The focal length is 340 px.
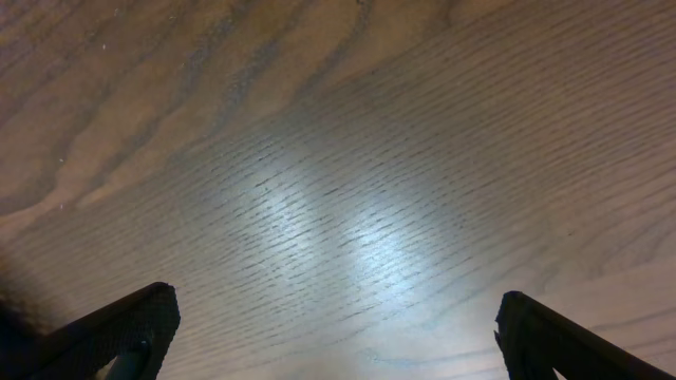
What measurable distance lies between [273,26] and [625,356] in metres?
0.16

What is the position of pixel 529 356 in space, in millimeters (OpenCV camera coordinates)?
(47, 41, 82)

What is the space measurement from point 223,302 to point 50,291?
11.6cm

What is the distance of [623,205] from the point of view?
18.9 centimetres

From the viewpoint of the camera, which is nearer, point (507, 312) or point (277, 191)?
point (507, 312)

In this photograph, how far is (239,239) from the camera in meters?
0.20

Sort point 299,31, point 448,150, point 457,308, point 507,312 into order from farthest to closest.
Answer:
point 457,308
point 448,150
point 299,31
point 507,312

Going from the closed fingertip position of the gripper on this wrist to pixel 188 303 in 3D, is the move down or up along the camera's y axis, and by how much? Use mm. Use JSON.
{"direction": "down", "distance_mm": 43}

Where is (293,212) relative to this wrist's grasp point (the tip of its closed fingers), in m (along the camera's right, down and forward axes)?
(-0.024, -0.021, 0.100)

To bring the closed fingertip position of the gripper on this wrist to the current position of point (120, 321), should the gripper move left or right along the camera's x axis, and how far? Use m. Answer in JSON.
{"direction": "left", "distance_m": 0.047}

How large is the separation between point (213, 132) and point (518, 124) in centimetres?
15.3

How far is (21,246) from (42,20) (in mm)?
140

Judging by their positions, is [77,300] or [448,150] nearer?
[448,150]

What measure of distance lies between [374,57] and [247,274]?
0.15 m

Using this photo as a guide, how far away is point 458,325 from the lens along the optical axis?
9.24 inches

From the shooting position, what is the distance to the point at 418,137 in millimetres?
174

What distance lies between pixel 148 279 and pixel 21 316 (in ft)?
0.34

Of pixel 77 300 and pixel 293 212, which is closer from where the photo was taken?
pixel 293 212

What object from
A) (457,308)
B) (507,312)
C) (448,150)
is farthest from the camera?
(457,308)

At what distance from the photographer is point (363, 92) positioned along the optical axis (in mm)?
164

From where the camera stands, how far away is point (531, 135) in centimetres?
17.2

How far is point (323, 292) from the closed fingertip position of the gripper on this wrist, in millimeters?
132

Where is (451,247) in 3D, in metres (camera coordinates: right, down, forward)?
(0.070, 0.035, 0.204)

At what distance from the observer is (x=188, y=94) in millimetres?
165

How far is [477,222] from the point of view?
0.643ft

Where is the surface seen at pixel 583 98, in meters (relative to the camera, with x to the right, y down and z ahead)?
(0.119, -0.043, 0.163)

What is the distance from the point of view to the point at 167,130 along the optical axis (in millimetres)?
174
